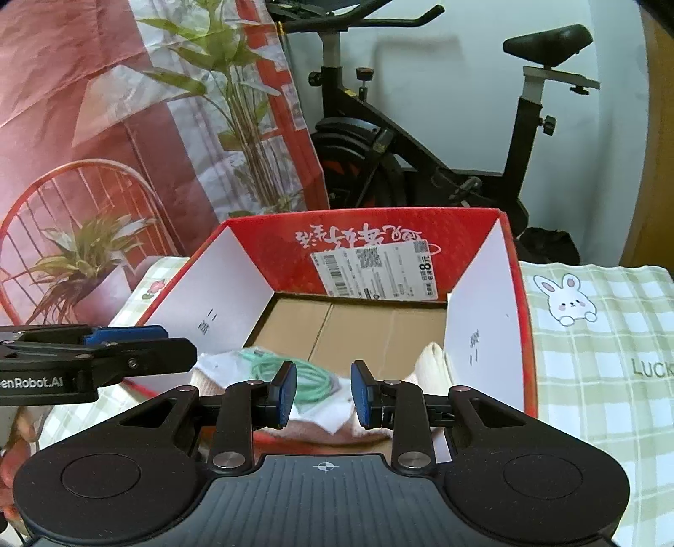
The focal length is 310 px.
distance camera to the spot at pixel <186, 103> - 55.8 centimeters.
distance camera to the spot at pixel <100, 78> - 38.0 centimeters.
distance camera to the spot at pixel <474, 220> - 25.6 centimeters.
